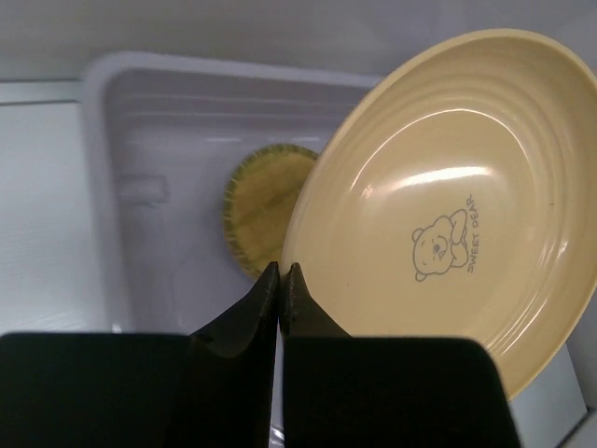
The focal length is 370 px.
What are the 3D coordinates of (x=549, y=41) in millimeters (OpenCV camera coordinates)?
(100, -74, 144)

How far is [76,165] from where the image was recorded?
1.224ft

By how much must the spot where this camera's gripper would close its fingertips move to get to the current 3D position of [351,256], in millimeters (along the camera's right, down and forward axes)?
(30, -4, 16)

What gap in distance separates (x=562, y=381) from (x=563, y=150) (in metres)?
0.739

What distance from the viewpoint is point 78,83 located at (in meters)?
0.392

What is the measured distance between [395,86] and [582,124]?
4.41 inches

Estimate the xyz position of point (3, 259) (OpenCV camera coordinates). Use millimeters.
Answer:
(-269, 29, 330)

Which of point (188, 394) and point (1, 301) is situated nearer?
point (188, 394)

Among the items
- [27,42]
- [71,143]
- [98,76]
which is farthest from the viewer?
[71,143]

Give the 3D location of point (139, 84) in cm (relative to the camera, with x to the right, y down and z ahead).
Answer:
(-13.9, -12.5, 31.8)

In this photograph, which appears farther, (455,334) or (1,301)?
(1,301)

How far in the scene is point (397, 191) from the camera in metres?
0.168

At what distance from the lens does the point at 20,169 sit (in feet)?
1.146

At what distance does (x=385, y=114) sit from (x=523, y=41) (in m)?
0.060

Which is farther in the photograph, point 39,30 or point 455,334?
point 39,30

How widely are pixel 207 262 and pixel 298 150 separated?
0.594ft

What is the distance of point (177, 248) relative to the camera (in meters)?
0.406

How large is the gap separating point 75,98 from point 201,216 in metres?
0.182

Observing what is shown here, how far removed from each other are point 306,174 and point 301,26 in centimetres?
17.0

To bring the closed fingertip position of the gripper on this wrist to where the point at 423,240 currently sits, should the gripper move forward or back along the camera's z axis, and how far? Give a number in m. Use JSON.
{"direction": "forward", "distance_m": 0.031}

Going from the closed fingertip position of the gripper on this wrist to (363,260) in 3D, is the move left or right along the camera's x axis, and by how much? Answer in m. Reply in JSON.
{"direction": "right", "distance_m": 0.036}

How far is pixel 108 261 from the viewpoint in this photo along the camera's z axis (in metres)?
0.278

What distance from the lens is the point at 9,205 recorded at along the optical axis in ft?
1.115

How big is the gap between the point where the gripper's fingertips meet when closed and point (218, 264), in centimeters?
29.0

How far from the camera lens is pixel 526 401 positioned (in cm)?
65.0

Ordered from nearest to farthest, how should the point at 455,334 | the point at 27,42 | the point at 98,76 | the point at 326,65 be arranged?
the point at 455,334
the point at 98,76
the point at 27,42
the point at 326,65

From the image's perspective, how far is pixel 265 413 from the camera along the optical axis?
65 mm
